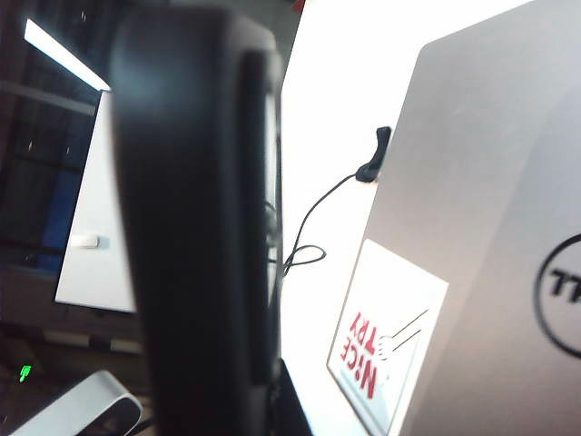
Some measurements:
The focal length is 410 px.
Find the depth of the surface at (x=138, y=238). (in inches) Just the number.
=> 2.0
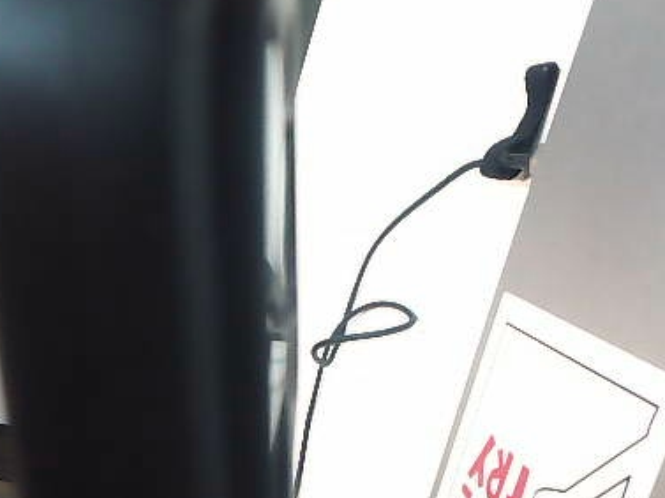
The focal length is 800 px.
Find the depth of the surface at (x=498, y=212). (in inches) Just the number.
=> 13.1
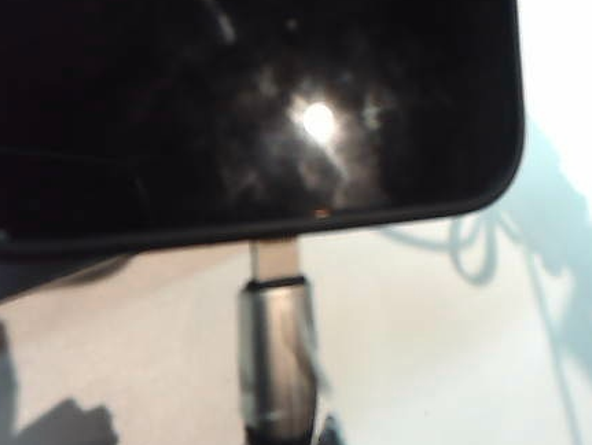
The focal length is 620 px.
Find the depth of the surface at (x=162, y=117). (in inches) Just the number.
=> 2.9
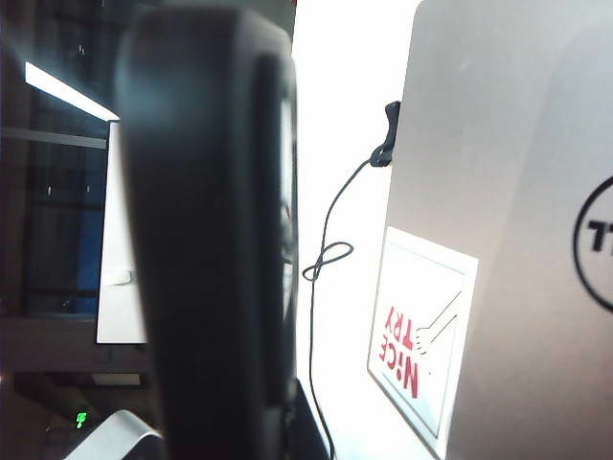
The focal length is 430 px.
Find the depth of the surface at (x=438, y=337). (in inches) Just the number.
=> 8.1
